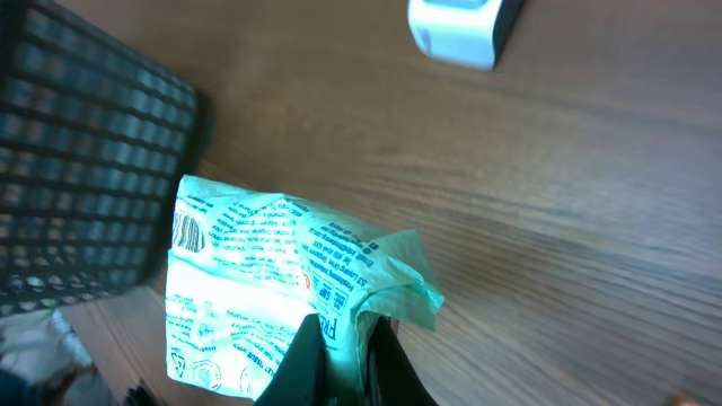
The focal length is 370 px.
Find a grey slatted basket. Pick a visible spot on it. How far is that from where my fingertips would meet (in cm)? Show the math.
Where the fingertips would meet: pixel (357, 335), depth: about 9.5 cm
Grey slatted basket: pixel (106, 118), depth: about 44.1 cm
Forward = object depth - fingertip depth = 44.1 - 9.5 = 34.6 cm
Right of the fingertips: about -30.5 cm
Down from the fingertips: about -13.5 cm
Total distance = sqrt(forward^2 + right^2 + down^2) = sqrt(34.6^2 + (-30.5)^2 + (-13.5)^2) = 48.1 cm
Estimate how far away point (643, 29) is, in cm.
30.6
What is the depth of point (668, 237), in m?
0.28
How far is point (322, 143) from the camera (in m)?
0.46
